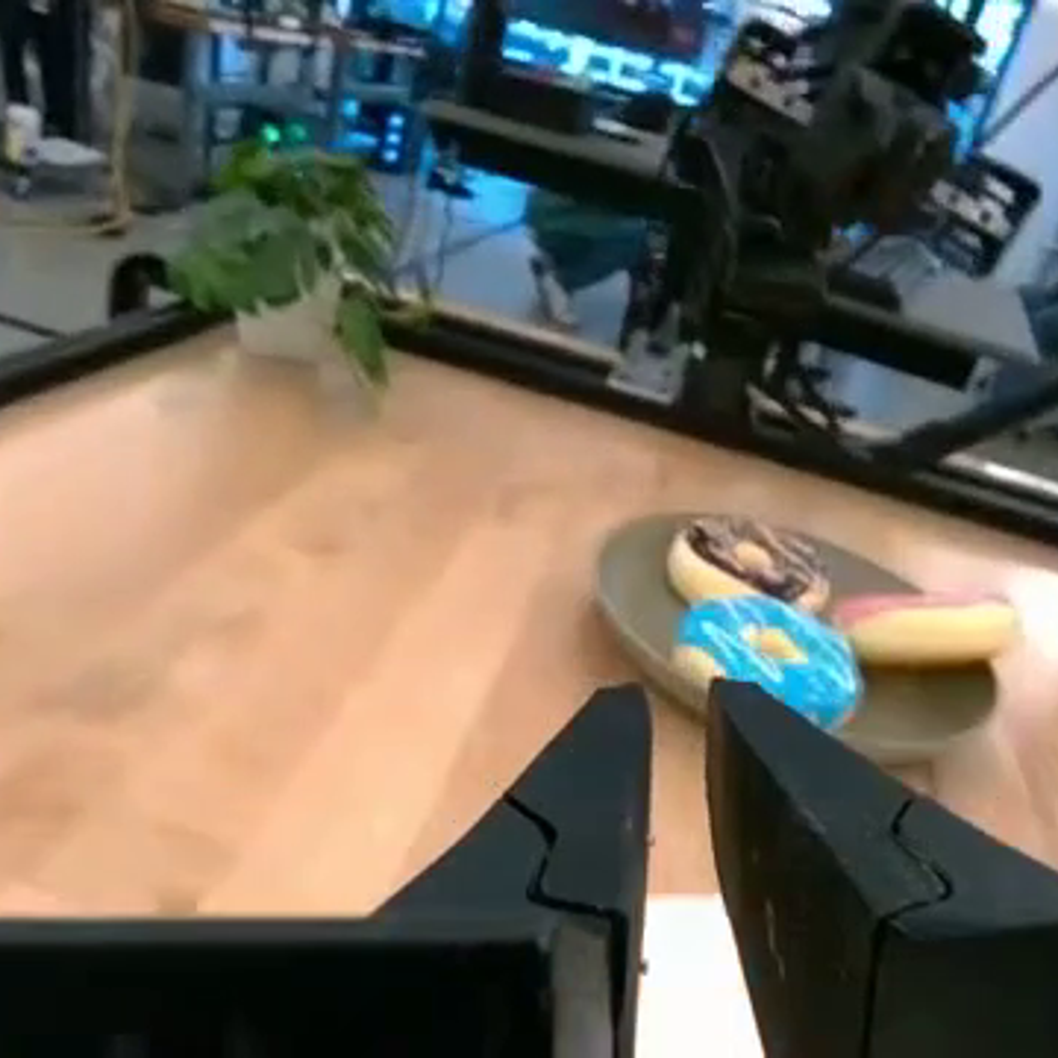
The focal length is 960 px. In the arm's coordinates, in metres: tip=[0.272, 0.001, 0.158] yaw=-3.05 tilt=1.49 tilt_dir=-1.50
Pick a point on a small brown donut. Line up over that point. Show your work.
Small brown donut: pixel (733, 556)
Spot straight below the gripper: below the image
Error right in the image: about 0.101 m
Error up in the image: about 0.348 m
Image right, in the arm's axes = (cos(yaw), sin(yaw)) = (cos(-3.05), sin(-3.05)) = (-0.996, -0.091)
Image up, in the arm's axes = (-sin(yaw), cos(yaw)) = (0.091, -0.996)
Move = error right * image right + error up * image up = 0.101 * (-0.996, -0.091) + 0.348 * (0.091, -0.996) = (-0.069, -0.356) m
New position = tip + move = (0.272, 0.001) + (-0.069, -0.356) = (0.203, -0.355) m
Length of the move = sqrt((-0.069)^2 + (-0.356)^2) = 0.363 m
Lined up already (within 0.02 m)? 0.363 >= 0.02, so no
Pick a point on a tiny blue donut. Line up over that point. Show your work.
Tiny blue donut: pixel (753, 642)
Spot straight below the gripper: below the image
Error right in the image: about 0.100 m
Error up in the image: about 0.269 m
Image right, in the arm's axes = (cos(yaw), sin(yaw)) = (cos(-3.05), sin(-3.05)) = (-0.996, -0.091)
Image up, in the arm's axes = (-sin(yaw), cos(yaw)) = (0.091, -0.996)
Move = error right * image right + error up * image up = 0.100 * (-0.996, -0.091) + 0.269 * (0.091, -0.996) = (-0.075, -0.277) m
New position = tip + move = (0.272, 0.001) + (-0.075, -0.277) = (0.197, -0.276) m
Length of the move = sqrt((-0.075)^2 + (-0.277)^2) = 0.287 m
Lined up already (within 0.02 m)? 0.287 >= 0.02, so no
